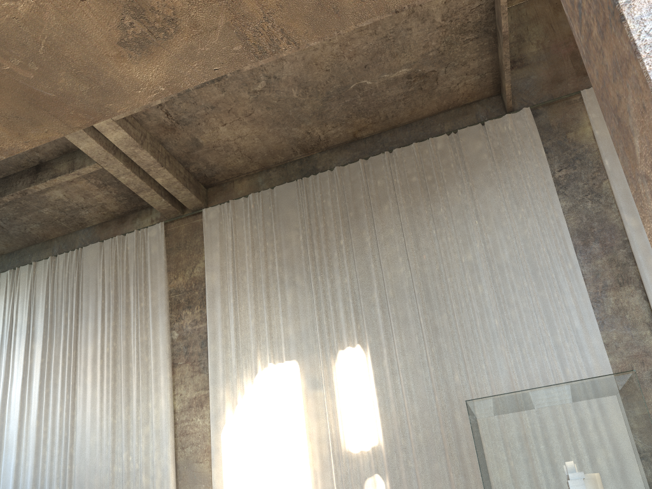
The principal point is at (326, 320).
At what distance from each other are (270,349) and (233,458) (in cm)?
234

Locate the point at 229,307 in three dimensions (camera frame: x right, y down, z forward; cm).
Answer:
(-215, -29, 1245)

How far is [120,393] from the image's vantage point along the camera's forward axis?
12784 millimetres

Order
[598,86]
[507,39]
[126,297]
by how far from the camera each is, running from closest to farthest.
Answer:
[598,86], [507,39], [126,297]

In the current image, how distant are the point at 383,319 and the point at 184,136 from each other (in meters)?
5.84

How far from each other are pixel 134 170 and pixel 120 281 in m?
2.91

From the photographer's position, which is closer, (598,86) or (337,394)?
(598,86)

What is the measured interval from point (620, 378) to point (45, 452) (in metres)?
45.5

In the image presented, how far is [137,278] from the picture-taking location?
44.6ft

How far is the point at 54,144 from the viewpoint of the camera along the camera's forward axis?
38.9 feet

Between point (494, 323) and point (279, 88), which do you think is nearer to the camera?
point (494, 323)

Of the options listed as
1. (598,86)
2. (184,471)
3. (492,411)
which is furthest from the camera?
(492,411)

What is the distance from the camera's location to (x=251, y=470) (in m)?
11.1

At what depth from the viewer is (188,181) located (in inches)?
515

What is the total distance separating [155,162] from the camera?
1193 centimetres

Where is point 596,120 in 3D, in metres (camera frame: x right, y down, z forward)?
(5.29, -3.90, 10.93)

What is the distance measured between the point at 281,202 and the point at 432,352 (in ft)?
16.5

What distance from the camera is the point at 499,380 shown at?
1007 centimetres

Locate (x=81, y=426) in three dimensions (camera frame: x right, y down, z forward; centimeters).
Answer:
(-559, 244, 1280)

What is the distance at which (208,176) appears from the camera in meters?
13.5

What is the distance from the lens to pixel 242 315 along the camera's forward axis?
12.3 m

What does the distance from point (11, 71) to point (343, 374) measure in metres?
8.43
